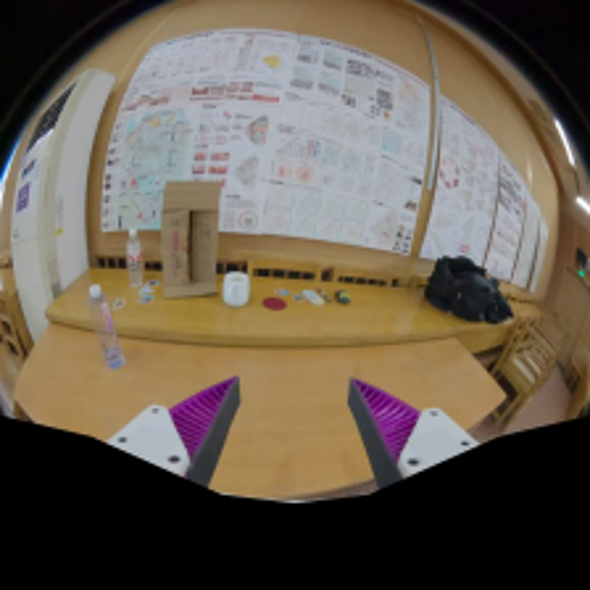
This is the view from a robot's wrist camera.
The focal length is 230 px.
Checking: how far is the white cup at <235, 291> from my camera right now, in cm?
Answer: Somewhere near 73.4 centimetres.
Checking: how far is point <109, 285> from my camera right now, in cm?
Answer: Somewhere near 72.5 centimetres.
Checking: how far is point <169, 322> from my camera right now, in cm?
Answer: Somewhere near 62.7 centimetres.
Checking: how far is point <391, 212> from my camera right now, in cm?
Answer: Somewhere near 106.6 centimetres.
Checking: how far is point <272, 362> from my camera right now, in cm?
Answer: Somewhere near 63.5 centimetres.
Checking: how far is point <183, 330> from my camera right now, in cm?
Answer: Somewhere near 61.0 centimetres.
